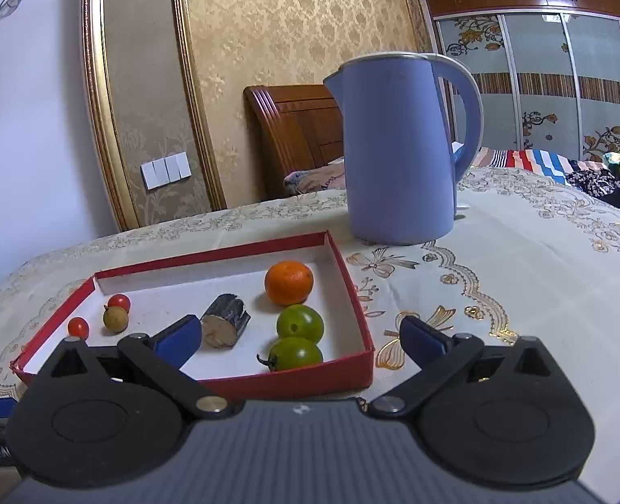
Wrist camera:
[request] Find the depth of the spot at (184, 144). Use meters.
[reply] approximately 0.969 m
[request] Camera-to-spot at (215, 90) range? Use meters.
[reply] approximately 1.048 m
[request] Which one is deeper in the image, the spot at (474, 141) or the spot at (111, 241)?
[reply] the spot at (111, 241)
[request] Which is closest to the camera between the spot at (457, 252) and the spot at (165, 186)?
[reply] the spot at (457, 252)
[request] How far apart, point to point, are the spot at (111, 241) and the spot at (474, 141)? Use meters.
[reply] approximately 0.730 m
